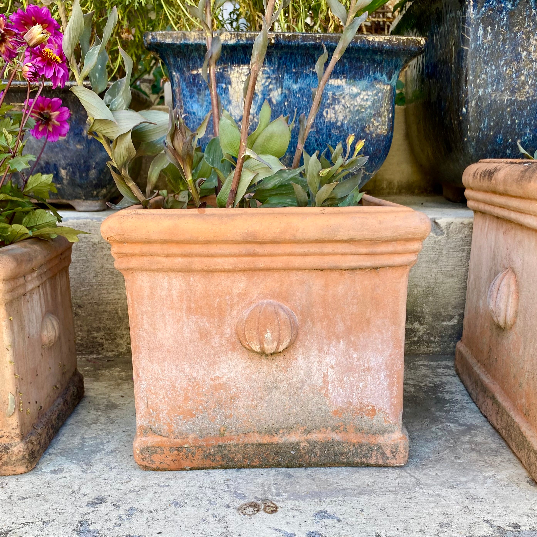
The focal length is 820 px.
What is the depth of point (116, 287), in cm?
141.2
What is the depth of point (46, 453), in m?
1.099
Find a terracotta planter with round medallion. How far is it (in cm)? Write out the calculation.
Pixel: (267, 332)
Edge pixels: (130, 332), (401, 335)
Apparent size = √((401 - 130)² + (335 - 332)²) = 271 px
Real size ≈ 34.2 cm
Depth = focal length · real size / apparent size = 820 · 34.2 / 271 = 103.5 cm
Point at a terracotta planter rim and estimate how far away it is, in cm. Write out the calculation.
Pixel: (262, 230)
Edge pixels: (101, 227), (428, 222)
Apparent size = √((428 - 101)² + (227 - 222)²) = 327 px
Real size ≈ 39.4 cm
Depth = focal length · real size / apparent size = 820 · 39.4 / 327 = 98.8 cm
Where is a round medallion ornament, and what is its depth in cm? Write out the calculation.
Pixel: (267, 327)
Edge pixels: (237, 330), (297, 324)
Apparent size = √((297 - 237)² + (330 - 324)²) = 60 px
Real size ≈ 7.6 cm
Depth = focal length · real size / apparent size = 820 · 7.6 / 60 = 103.9 cm
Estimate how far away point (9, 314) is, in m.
1.035
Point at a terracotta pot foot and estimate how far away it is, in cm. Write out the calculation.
Pixel: (271, 452)
Edge pixels: (136, 454), (406, 450)
Apparent size = √((406 - 136)² + (454 - 450)²) = 270 px
Real size ≈ 34.9 cm
Depth = focal length · real size / apparent size = 820 · 34.9 / 270 = 106.0 cm
